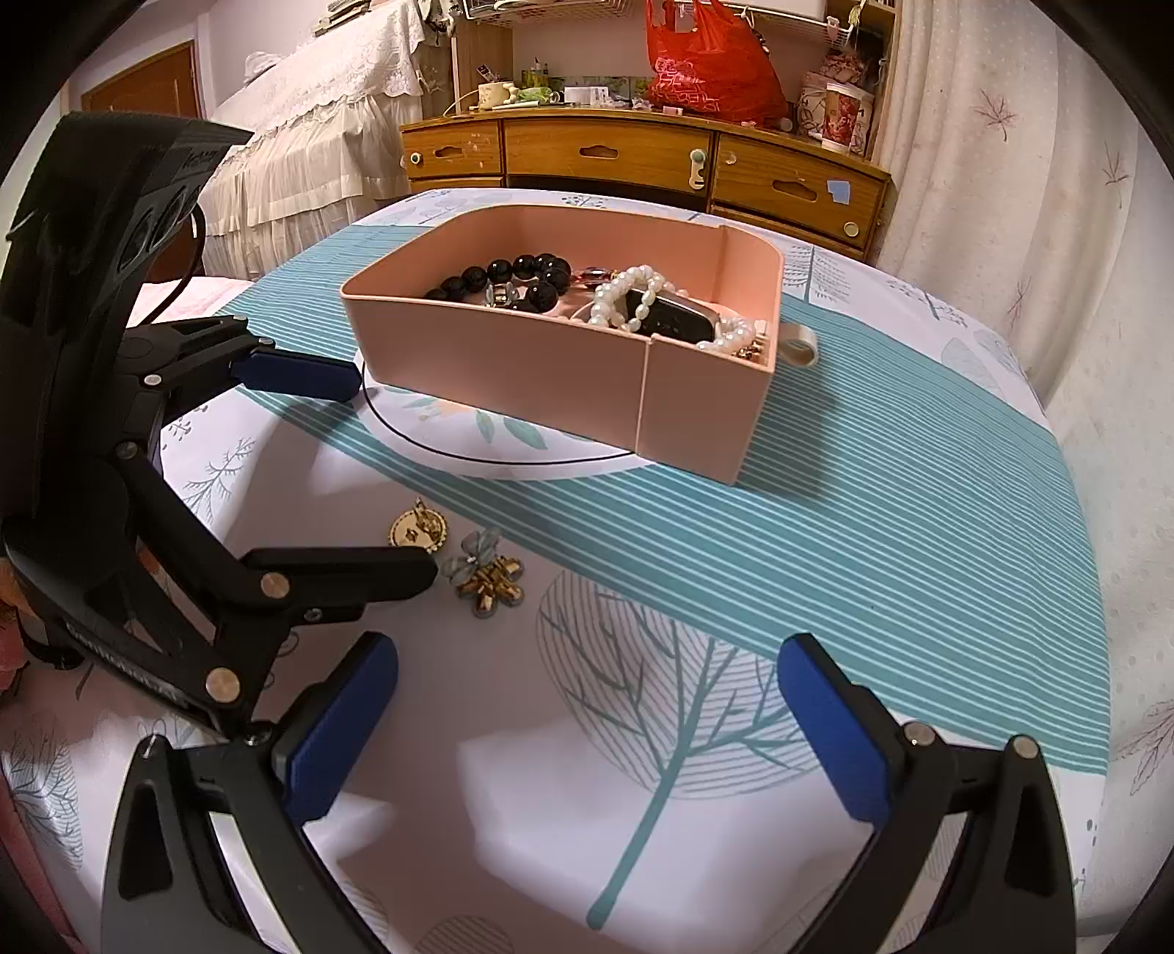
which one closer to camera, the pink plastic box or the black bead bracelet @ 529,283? the pink plastic box
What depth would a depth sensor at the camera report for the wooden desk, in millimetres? 637mm
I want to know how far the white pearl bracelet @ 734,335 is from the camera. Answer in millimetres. 146mm
